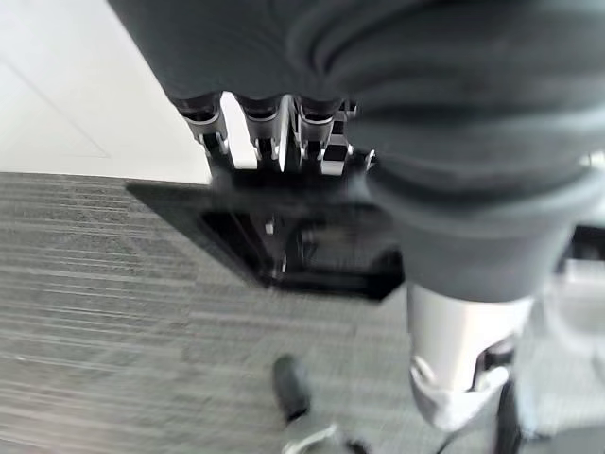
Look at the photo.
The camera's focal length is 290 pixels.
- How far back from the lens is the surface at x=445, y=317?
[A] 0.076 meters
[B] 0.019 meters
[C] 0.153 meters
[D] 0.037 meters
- A
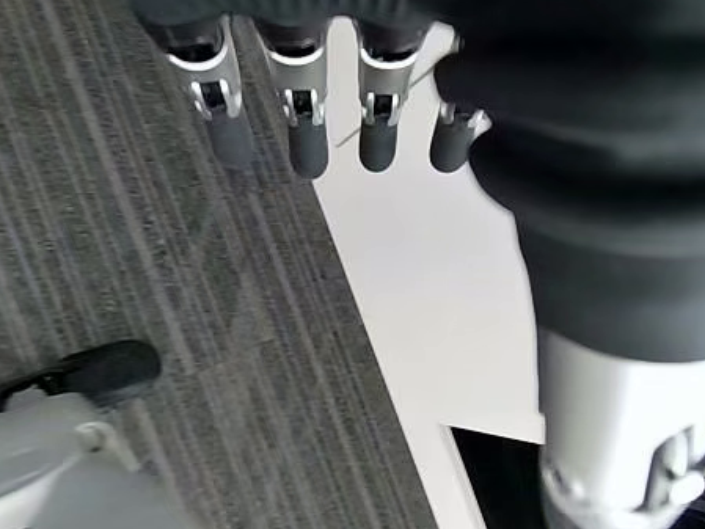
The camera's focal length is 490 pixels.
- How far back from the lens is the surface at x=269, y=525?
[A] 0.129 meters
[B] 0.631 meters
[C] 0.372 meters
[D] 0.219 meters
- B
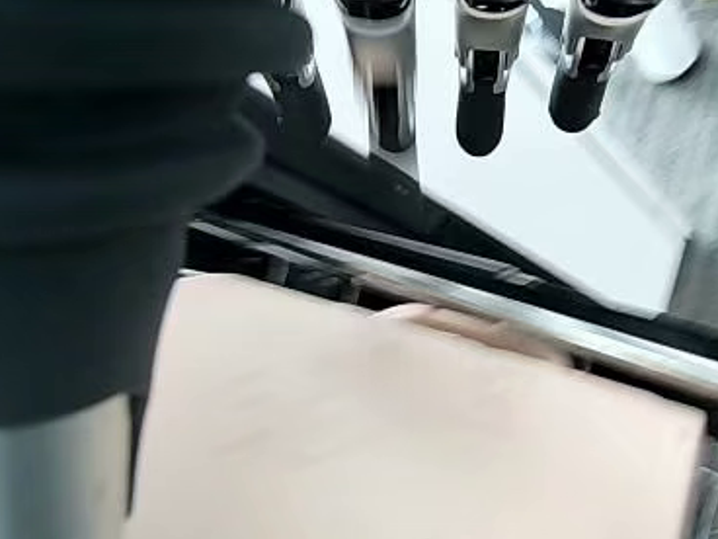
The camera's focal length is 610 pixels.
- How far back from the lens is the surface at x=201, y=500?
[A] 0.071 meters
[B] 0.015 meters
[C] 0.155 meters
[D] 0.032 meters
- C
